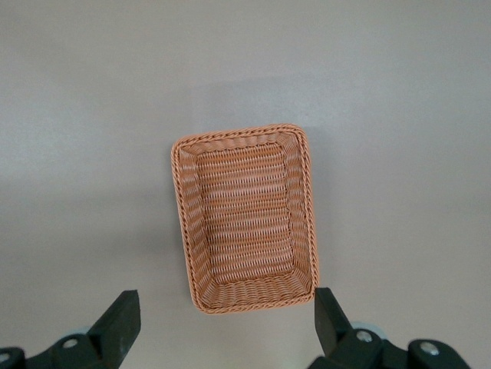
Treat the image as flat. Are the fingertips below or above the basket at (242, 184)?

below

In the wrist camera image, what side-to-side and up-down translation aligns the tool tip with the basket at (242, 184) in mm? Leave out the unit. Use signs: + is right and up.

[+6, +12]

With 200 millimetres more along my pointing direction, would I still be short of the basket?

yes

